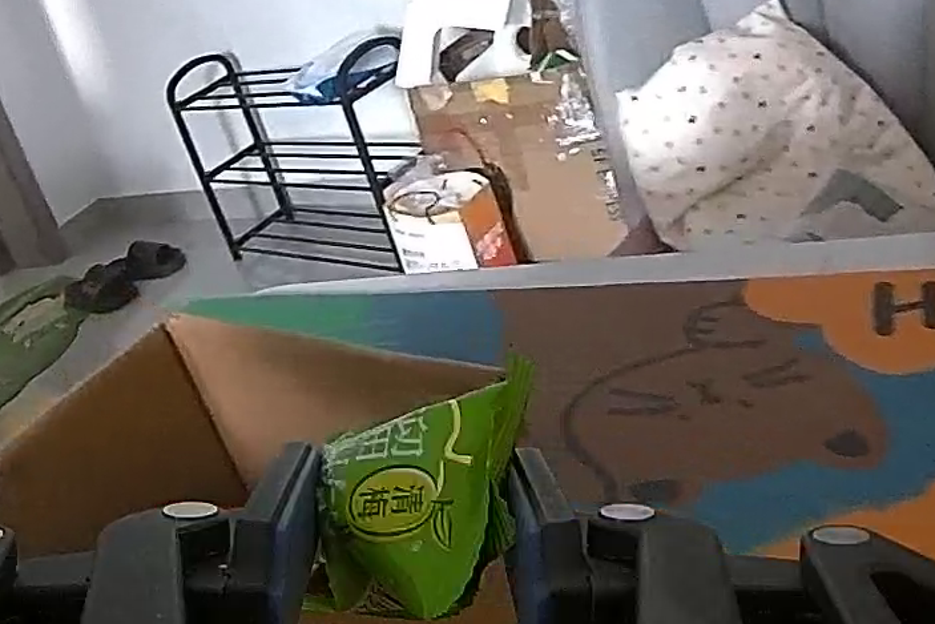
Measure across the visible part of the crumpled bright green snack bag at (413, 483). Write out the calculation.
Actual size ≈ 2.4 cm
Endpoints: (323, 473), (500, 493)
Apparent size = √((500 - 323)² + (493 - 473)²) = 178 px
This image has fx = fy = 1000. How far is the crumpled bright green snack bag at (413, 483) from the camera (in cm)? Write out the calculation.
Distance from the camera = focal length × actual size / apparent size = 1000 × 2.4 / 178 = 13.5 cm
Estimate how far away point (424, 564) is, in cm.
12.2
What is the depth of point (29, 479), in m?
0.317
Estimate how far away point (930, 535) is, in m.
0.287
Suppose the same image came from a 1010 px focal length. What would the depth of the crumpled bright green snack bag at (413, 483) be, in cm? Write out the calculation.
Distance from the camera = focal length × actual size / apparent size = 1010 × 2.4 / 178 = 13.6 cm
